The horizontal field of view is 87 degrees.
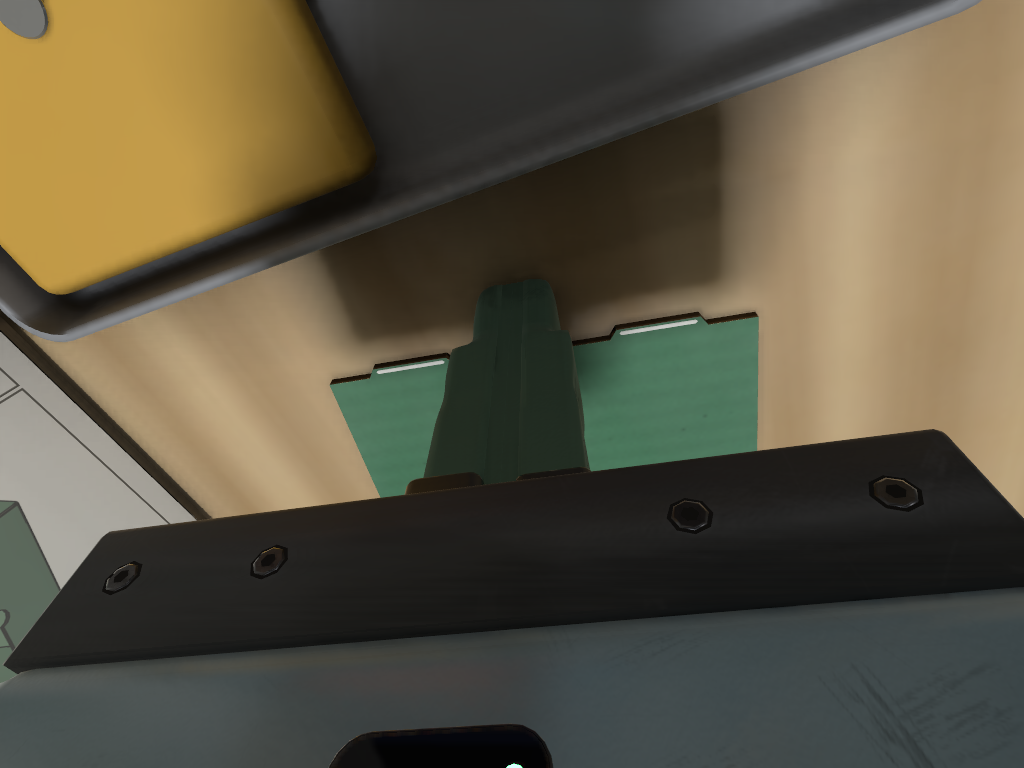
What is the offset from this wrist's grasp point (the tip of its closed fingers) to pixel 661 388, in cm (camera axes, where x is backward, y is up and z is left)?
(-1.0, -2.1, -4.3)

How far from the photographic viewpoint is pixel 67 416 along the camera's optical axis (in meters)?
0.169

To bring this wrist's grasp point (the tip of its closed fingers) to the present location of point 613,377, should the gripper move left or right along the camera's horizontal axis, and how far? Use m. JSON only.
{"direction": "right", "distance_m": 0.028}

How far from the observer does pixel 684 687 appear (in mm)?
44

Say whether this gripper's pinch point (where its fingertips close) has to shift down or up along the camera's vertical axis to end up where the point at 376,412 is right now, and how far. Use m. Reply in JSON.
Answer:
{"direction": "down", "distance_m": 0.029}

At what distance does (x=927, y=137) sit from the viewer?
0.121 m

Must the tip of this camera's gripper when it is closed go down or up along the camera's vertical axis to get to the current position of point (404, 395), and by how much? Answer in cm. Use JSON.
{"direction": "down", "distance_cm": 2.4}

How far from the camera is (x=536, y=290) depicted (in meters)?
0.137

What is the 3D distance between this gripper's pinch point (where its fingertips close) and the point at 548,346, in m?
0.039

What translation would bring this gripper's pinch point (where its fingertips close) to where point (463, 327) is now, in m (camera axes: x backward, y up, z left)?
(-0.003, -0.004, 0.016)

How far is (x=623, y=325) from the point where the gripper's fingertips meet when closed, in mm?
29

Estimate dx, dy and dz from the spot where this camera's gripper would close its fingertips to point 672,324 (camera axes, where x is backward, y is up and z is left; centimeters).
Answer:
(0.3, -0.3, -4.2)

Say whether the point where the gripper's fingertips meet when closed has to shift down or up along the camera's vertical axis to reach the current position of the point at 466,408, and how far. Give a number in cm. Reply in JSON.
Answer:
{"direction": "down", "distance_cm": 2.5}

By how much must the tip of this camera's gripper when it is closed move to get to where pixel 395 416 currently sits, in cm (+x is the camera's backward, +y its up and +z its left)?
(-2.0, -3.0, 4.0)

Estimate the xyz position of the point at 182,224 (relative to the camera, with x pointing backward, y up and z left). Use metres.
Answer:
(-0.122, 0.036, 0.075)

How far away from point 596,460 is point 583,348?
45mm

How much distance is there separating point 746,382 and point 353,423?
0.404ft

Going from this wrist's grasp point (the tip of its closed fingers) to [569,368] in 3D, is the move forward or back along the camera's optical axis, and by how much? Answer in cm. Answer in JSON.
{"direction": "back", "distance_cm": 4.4}

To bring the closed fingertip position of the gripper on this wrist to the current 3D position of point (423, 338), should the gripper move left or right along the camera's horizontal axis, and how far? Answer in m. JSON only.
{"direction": "left", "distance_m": 0.028}
